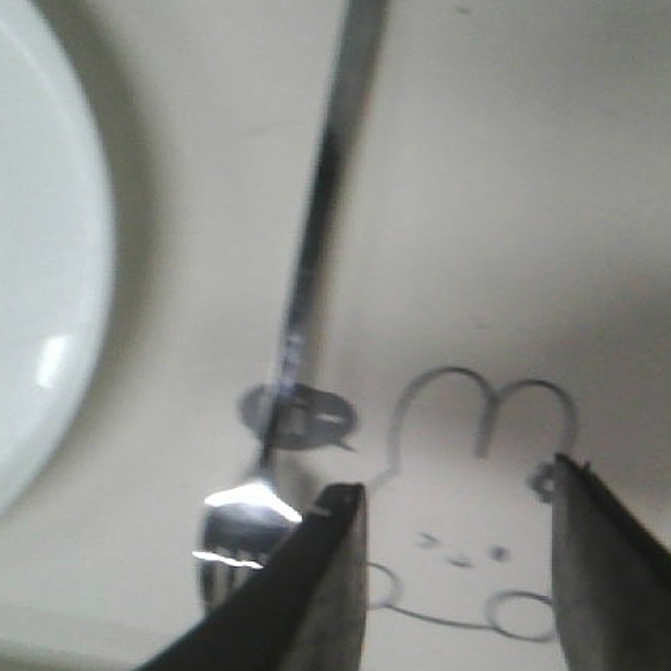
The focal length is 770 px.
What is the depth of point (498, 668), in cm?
21.3
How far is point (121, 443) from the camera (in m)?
0.21
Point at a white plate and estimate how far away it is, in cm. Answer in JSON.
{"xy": [33, 207], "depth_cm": 19.8}
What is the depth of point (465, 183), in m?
0.20
